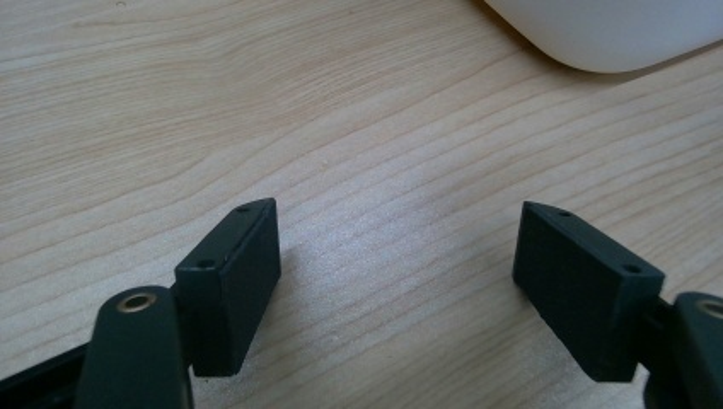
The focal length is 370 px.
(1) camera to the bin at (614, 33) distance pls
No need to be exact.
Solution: 12 centimetres
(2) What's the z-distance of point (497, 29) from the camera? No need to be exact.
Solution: 16 centimetres
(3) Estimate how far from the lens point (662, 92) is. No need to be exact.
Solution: 14 centimetres
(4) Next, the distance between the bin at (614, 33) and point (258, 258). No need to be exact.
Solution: 13 centimetres
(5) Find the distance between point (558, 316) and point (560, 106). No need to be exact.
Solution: 9 centimetres
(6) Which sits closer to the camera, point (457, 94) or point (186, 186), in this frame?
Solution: Point (186, 186)
